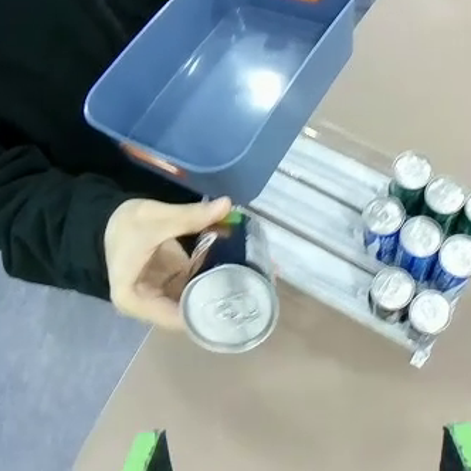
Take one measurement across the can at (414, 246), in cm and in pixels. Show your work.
True span ~ 4.6 cm
Edge pixels: (400, 241), (436, 254)
Span in the image = sqrt((436 - 400)**2 + (254 - 241)**2) = 38 px
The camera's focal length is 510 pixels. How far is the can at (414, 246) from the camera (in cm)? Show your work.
Distance from the camera = focal length * true span / span in the image = 510 * 4.6 / 38 = 61.7 cm
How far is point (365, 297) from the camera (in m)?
0.730
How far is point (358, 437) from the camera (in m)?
0.689
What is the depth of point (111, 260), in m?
0.346
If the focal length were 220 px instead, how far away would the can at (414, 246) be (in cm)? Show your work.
Distance from the camera = focal length * true span / span in the image = 220 * 4.6 / 38 = 26.6 cm
